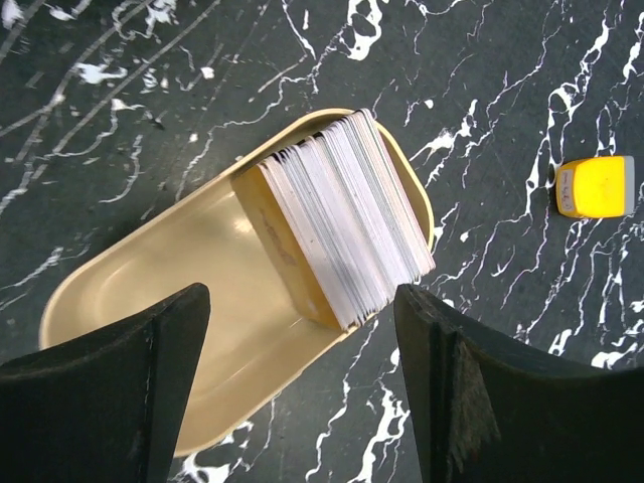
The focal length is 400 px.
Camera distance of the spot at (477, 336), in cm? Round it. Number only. 9
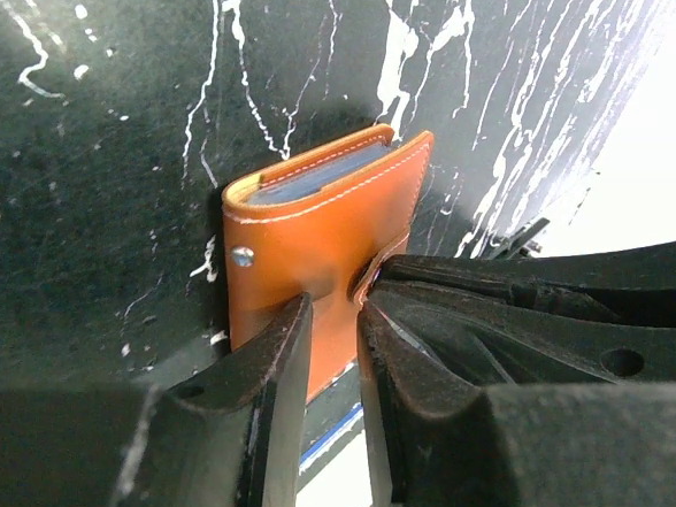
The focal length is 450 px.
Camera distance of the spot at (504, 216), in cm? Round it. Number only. 36
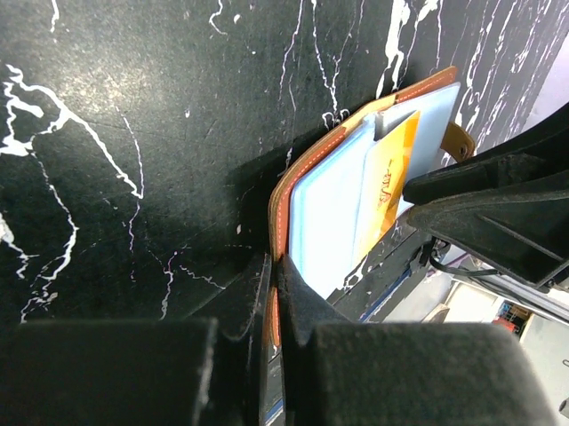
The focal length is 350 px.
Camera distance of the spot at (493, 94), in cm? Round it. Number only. 34
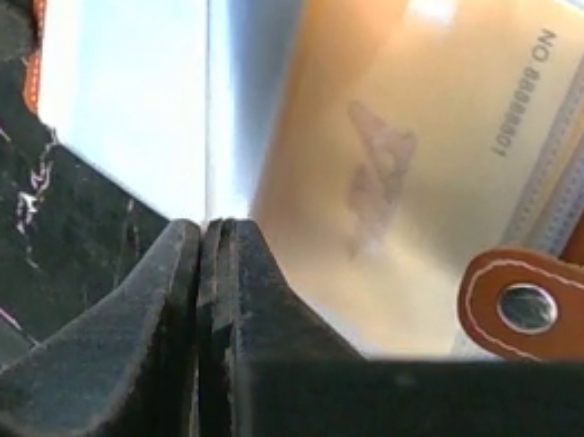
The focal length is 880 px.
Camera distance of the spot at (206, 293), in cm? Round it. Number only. 12
